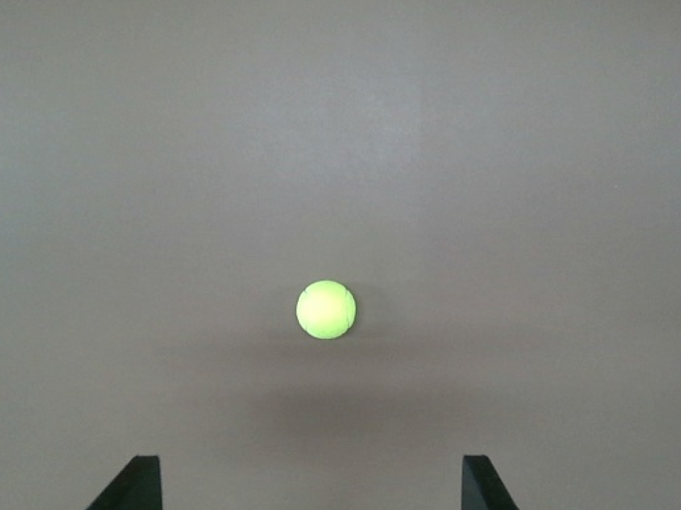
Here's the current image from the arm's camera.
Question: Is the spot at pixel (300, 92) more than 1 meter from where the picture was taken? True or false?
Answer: false

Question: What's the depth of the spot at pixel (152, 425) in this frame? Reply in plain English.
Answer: The range from the camera to the spot at pixel (152, 425) is 0.632 meters.

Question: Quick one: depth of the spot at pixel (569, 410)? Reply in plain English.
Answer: The photo places the spot at pixel (569, 410) at a depth of 0.602 meters.

